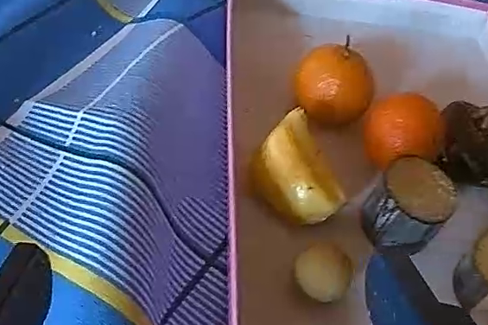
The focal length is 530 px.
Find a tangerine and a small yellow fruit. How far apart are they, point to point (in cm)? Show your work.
Tangerine: at (405, 124), depth ≈ 22.2 cm
Small yellow fruit: at (289, 170), depth ≈ 20.8 cm
Gap across the image ≈ 5.7 cm
Depth gap = 22.2 − 20.8 = 1.4 cm
Total distance = √(gap across the image² + depth gap²) = √(5.7² + 1.4²) = 5.9 cm
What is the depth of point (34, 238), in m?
0.201
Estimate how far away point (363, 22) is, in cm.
33.3
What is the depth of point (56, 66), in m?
0.276
